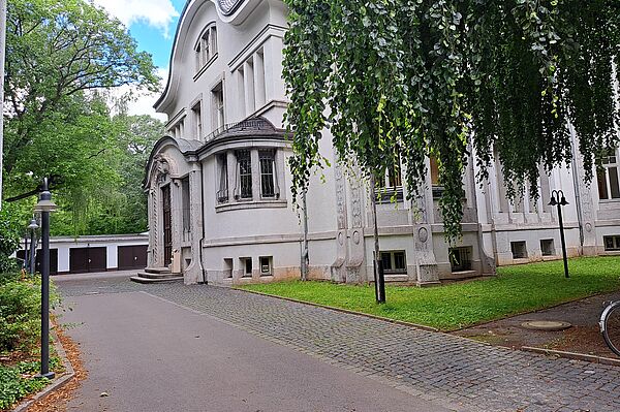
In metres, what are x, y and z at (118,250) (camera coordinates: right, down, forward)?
(-16.48, 3.82, 39.19)

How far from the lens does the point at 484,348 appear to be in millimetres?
6645

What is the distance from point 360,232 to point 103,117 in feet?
45.1

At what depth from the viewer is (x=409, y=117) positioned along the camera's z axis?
14.9ft

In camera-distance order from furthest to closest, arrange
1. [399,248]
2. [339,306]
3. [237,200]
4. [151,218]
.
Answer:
[151,218]
[237,200]
[399,248]
[339,306]

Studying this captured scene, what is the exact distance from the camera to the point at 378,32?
423 centimetres

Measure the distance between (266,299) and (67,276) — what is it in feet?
89.0

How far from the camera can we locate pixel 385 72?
13.7 ft

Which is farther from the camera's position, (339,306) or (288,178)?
(288,178)

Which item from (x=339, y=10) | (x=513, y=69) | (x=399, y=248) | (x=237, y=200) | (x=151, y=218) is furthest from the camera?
(x=151, y=218)

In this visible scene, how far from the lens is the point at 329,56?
4820 mm

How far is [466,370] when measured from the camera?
567cm

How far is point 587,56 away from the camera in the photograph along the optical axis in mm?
6918

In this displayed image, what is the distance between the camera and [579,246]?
20969mm

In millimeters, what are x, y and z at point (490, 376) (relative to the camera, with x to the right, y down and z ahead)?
(2134, 2018, 5395)

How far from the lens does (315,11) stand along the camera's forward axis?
190 inches

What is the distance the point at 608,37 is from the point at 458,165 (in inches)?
163

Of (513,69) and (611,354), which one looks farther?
(513,69)

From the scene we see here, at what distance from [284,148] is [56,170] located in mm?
9657

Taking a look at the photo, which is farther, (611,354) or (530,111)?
(530,111)

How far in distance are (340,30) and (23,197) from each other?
814 inches

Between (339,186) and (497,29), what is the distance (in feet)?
33.6

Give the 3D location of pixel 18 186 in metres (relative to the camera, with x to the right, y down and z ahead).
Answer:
(-13.15, -0.88, 20.53)
